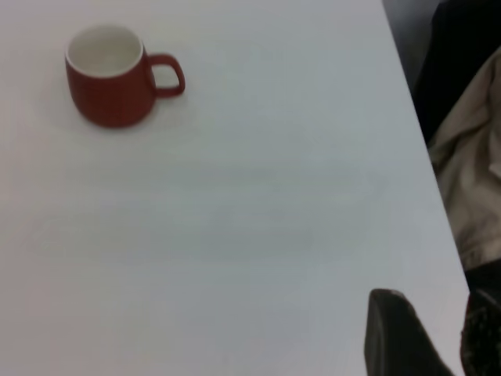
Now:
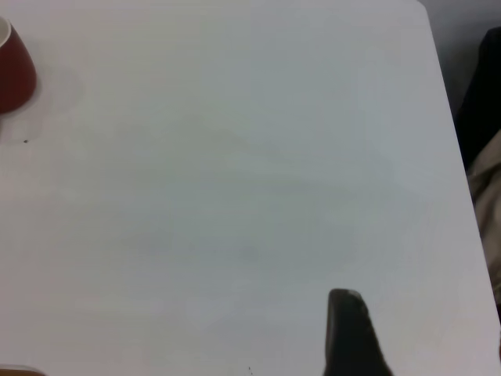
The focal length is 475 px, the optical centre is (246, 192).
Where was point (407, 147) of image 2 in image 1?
[368, 125]
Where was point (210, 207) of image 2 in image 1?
[177, 203]
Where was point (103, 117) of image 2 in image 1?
[57, 121]
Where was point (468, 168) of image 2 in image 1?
[430, 140]
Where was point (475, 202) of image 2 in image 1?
[439, 175]
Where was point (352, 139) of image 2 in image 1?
[314, 122]
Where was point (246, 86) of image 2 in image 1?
[203, 77]
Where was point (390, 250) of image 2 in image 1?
[359, 228]
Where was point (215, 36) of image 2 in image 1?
[166, 28]
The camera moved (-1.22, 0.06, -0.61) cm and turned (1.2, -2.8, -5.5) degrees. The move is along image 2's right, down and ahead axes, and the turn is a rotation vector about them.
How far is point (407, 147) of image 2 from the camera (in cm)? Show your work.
Same point in image 1: (368, 125)
Lens distortion: small
Without the rotation = (368, 125) rotated by (-1.2, 2.8, 5.5) degrees = (398, 147)
Disparity in x = 398 - 407 = -9 px, too small to triangulate
Depth by eye ~ 57.7 cm
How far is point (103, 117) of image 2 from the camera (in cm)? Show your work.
Same point in image 1: (57, 121)
Lens distortion: small
Without the rotation = (57, 121) rotated by (-1.2, 2.8, 5.5) degrees = (91, 116)
Disparity in x = 91 - 103 = -12 px
Pixels from centre = 91 - 246 = -155 px
Depth = (focal length * move right - pixels from centre * move ahead) / disparity = (475 * (-1.22) - (-155) * (-0.61)) / (-12) = (-579.5 - 94.55) / (-12) = -674.05 / (-12) = 56.2 cm
